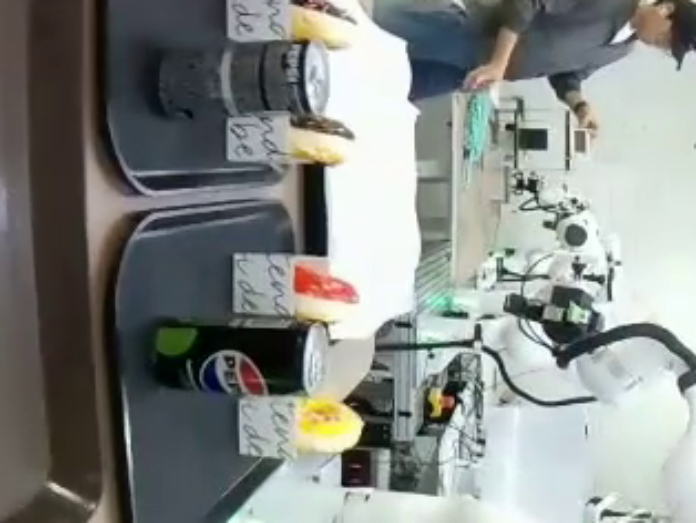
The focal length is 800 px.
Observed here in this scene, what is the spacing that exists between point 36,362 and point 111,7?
228 mm

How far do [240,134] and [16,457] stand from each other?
0.342 m

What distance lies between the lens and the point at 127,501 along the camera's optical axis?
498 millimetres

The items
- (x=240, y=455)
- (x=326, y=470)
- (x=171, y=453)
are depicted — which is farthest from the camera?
(x=326, y=470)

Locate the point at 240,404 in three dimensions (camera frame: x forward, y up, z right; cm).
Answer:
(69.6, -12.5, -9.5)

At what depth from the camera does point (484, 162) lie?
313.5 cm

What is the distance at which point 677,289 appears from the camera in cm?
408.2

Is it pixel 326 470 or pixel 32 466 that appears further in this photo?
pixel 326 470

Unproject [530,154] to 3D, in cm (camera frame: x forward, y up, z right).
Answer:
(329.8, 45.8, 76.3)

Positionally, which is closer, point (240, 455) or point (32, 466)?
point (32, 466)

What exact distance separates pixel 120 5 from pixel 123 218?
5.50 inches

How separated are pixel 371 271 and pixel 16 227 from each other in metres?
0.659

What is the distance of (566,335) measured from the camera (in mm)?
1153

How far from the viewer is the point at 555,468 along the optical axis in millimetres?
3287

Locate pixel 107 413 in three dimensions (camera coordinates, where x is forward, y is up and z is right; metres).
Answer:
(0.483, -0.093, -0.151)

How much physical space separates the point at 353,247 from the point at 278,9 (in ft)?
1.255

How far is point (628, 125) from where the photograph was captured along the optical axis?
413.5 cm

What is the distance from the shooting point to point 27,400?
405 millimetres

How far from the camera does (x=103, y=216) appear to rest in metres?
0.484

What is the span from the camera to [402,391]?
2784 millimetres

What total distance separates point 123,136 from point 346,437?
35.1 centimetres

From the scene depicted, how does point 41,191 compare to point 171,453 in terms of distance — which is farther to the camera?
point 171,453

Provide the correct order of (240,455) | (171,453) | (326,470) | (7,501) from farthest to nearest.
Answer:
1. (326,470)
2. (240,455)
3. (171,453)
4. (7,501)
